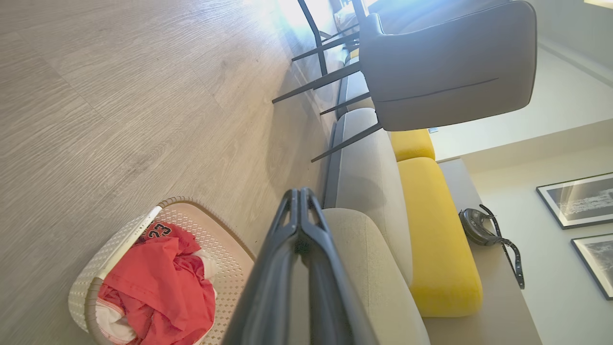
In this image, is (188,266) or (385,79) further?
(385,79)

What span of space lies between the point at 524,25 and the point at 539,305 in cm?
192.3

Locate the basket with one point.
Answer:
[98, 262]

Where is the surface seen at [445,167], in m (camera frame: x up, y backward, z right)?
(-0.039, -2.299, 1.394)

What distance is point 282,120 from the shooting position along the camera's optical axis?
1109 millimetres

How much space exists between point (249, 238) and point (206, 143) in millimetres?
310

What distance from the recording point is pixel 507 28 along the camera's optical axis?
0.690 m

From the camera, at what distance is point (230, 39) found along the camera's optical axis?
0.905 meters

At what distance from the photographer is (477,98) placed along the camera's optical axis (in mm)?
848

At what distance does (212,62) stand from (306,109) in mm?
713

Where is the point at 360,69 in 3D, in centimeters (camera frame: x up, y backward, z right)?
(39.8, -98.0, 23.4)

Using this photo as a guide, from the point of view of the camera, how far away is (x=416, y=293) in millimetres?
1290

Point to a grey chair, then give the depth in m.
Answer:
(445, 63), 0.800 m

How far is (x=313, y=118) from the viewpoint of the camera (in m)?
1.479

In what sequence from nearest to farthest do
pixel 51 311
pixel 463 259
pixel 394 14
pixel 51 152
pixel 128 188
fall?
pixel 51 311 < pixel 51 152 < pixel 128 188 < pixel 394 14 < pixel 463 259

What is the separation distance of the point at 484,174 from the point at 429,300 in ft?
5.833

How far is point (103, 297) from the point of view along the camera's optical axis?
1.074ft

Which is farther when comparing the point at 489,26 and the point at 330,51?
the point at 330,51

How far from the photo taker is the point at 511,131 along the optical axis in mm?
2240
